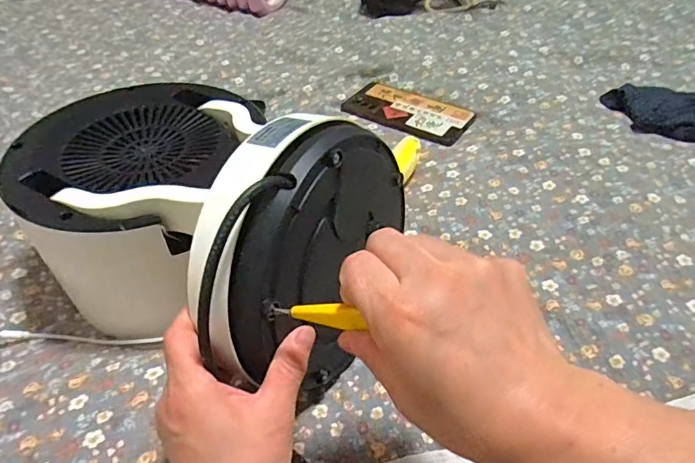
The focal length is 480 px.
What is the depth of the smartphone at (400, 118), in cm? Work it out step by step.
Edge pixels: (352, 95), (465, 130)
Actual span across the view ≈ 15.4 cm
Span in the image = √((465 - 352)² + (130 - 95)²) = 118 px
Distance from the camera = focal length · actual span / span in the image = 480 · 15.4 / 118 = 62.6 cm
